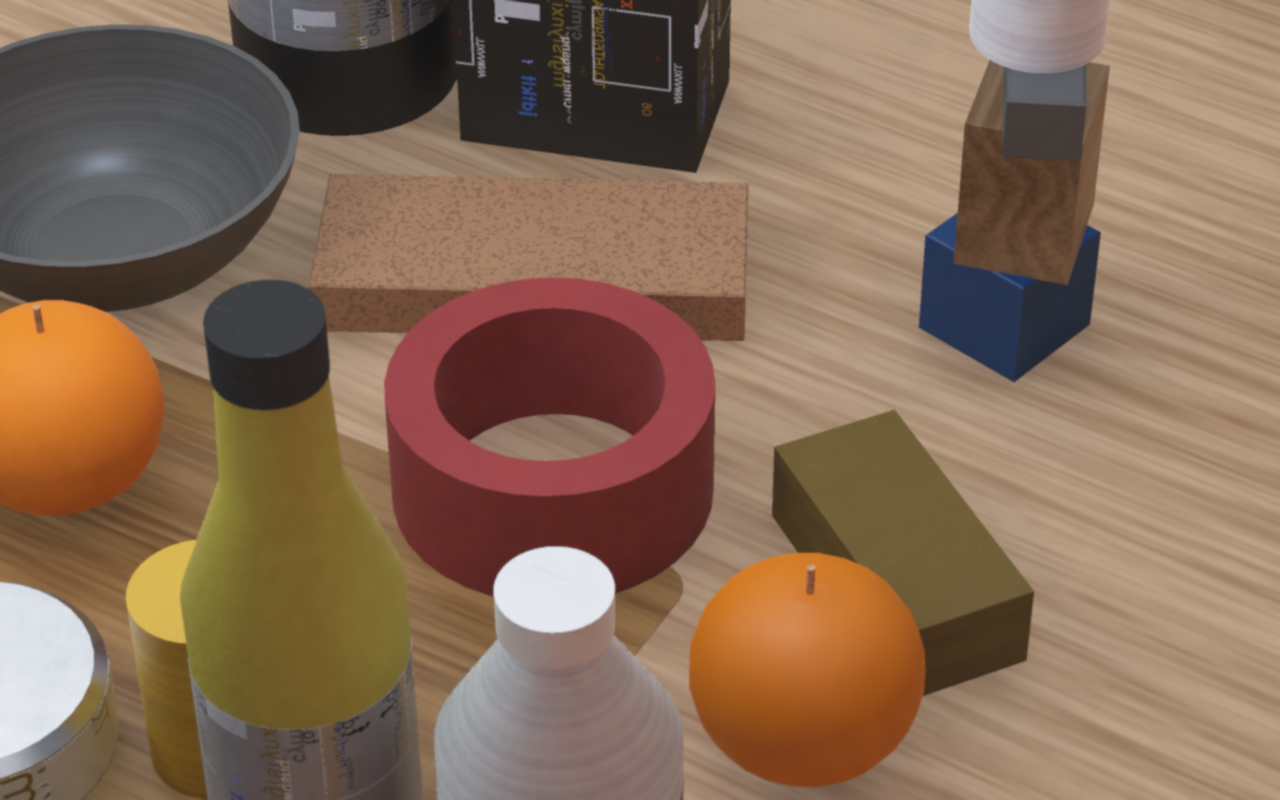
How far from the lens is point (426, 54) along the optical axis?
1208 mm

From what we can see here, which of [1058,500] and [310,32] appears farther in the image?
[310,32]

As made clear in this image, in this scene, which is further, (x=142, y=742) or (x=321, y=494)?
(x=142, y=742)

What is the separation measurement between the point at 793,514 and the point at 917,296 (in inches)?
5.47

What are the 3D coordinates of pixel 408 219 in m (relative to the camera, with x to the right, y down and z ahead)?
(-0.084, -0.065, 1.140)

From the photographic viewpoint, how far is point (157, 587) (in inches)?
36.73

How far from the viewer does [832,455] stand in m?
1.031

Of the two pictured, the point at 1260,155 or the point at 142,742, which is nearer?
the point at 142,742

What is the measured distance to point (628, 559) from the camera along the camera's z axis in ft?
3.344

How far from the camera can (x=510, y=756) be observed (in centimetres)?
79.1

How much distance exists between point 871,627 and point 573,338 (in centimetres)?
18.8

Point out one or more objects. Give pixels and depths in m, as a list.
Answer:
- block (907,541): 1.000 m

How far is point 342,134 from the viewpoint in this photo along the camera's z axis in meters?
1.214

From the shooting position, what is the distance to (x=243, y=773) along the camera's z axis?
0.844 meters

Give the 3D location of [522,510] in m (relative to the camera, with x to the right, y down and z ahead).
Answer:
(-0.037, 0.035, 0.997)

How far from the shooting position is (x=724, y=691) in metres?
0.931

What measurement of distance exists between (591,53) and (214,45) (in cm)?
14.0

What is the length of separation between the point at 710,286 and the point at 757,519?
0.326ft
